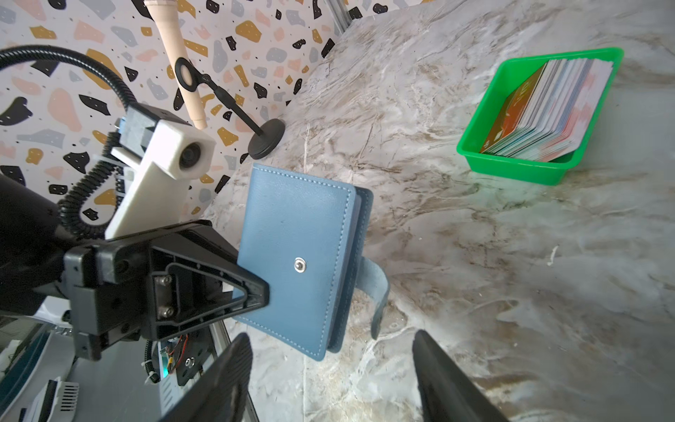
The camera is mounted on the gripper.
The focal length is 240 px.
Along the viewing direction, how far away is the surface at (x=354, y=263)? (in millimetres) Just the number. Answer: 144
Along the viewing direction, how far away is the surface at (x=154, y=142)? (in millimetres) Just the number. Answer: 146
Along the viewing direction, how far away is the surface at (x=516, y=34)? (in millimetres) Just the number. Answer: 335
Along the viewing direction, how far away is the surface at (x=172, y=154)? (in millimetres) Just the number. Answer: 147
